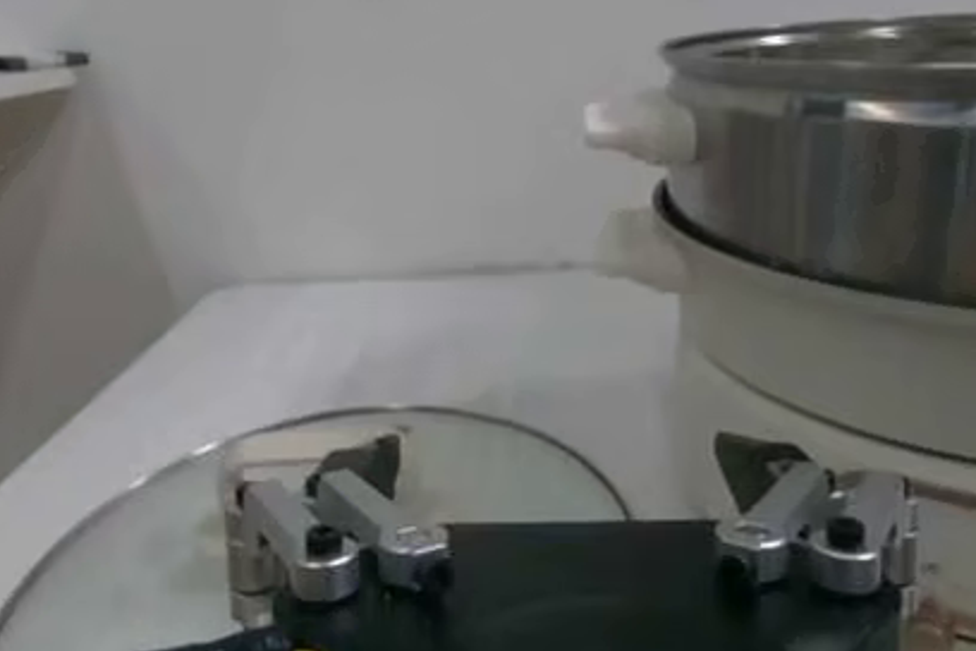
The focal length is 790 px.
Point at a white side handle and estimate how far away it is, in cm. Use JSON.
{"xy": [642, 125], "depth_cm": 32.3}
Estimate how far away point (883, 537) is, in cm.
15.7
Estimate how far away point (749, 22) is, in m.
0.656
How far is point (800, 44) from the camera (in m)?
0.449
